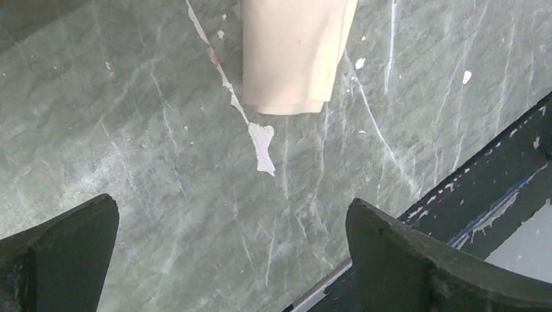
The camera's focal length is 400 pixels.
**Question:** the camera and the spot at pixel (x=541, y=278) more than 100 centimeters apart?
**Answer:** No.

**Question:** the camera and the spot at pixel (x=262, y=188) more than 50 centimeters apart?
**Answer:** No.

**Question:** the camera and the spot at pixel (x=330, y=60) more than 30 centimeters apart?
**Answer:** No.

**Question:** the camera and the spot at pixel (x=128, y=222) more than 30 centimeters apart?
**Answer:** No.

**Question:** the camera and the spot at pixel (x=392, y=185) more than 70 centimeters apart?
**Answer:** No.

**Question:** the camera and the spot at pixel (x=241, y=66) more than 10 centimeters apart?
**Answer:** Yes.

